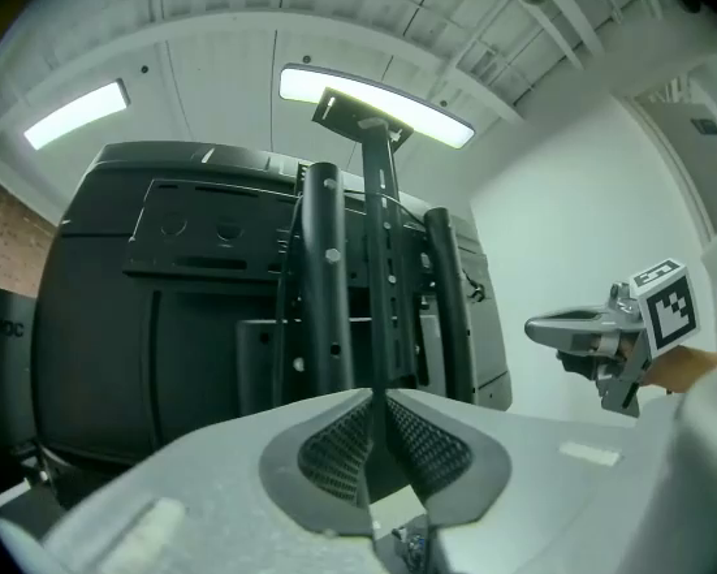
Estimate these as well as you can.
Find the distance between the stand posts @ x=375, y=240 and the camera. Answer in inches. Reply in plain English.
It's 11.3 inches away.

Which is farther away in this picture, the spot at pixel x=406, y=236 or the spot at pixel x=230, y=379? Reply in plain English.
The spot at pixel x=406, y=236 is deeper.

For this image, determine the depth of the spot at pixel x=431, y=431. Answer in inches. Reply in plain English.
The depth is 2.6 inches.

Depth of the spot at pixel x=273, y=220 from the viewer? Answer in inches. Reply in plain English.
I'd say 9.0 inches.

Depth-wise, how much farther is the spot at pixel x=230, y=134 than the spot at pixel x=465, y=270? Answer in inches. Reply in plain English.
Around 33.5 inches, I think.

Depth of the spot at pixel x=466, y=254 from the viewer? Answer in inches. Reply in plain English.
It's roughly 16.8 inches from the lens.

